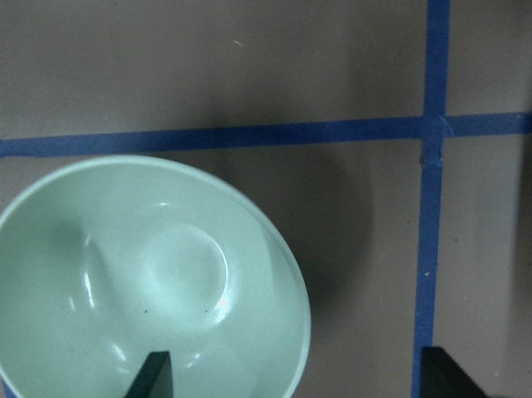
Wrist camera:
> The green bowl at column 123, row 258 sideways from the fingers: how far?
Left: 0.084 meters
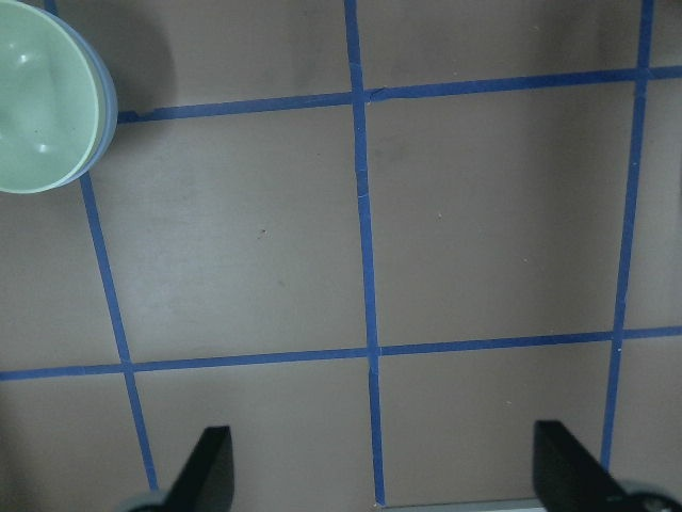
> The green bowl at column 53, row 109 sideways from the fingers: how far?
Left: 0.258 meters
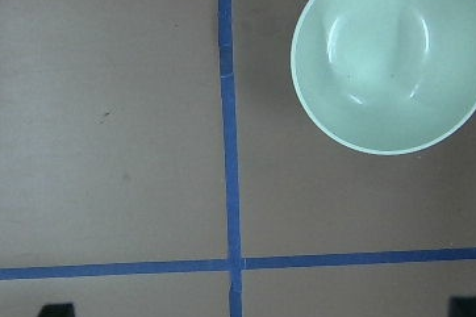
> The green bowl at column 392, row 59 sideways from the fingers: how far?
Right: 0.120 meters
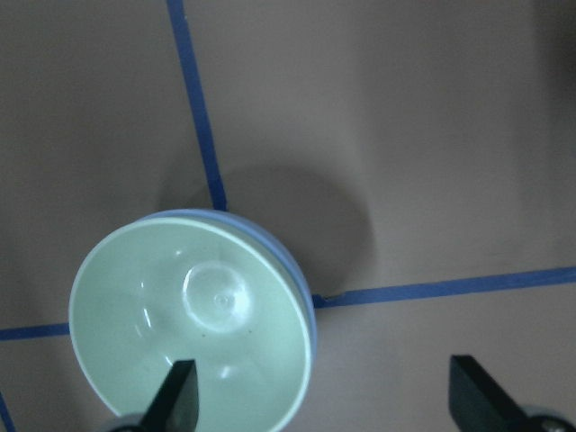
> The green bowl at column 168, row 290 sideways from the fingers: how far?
Left: 0.091 meters
